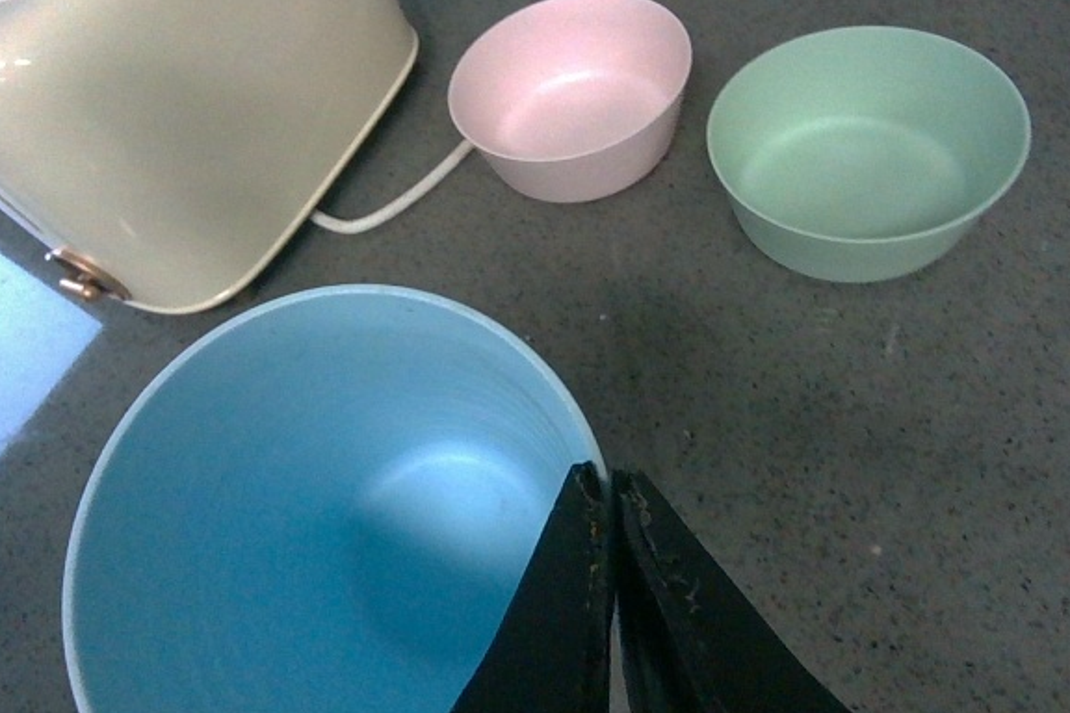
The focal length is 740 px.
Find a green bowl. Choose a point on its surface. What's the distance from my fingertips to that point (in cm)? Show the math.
Where the fingertips would meet: at (577, 482), depth ≈ 10.0 cm
Green bowl: at (862, 142), depth ≈ 34.4 cm
Ahead = object depth - fingertip depth = 34.4 - 10.0 = 24.4 cm
Right of the fingertips ≈ 15.3 cm
Down from the fingertips ≈ -10.4 cm
Distance = √(ahead² + right² + down²) = √(24.4² + 15.3² + (-10.4)²) = 30.6 cm
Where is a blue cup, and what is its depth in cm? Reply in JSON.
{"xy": [314, 511], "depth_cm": 15.4}
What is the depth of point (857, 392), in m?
0.286
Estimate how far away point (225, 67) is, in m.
0.334
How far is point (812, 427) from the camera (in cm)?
28.3
